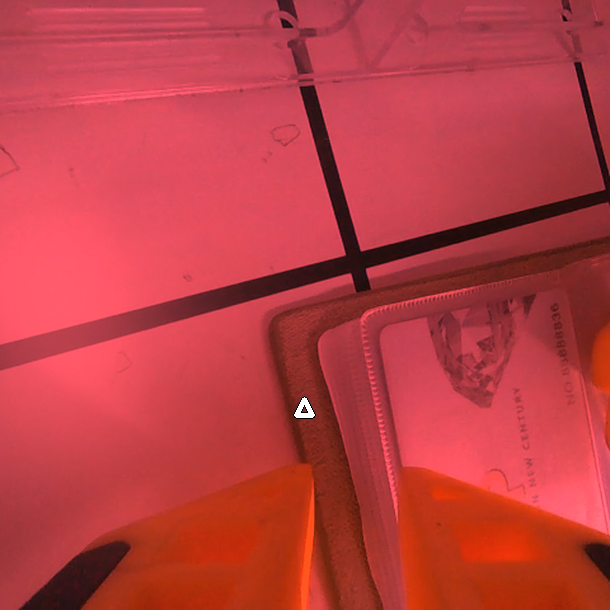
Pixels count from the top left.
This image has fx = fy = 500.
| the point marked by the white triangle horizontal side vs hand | Left |
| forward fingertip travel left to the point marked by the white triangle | 0.5 in |
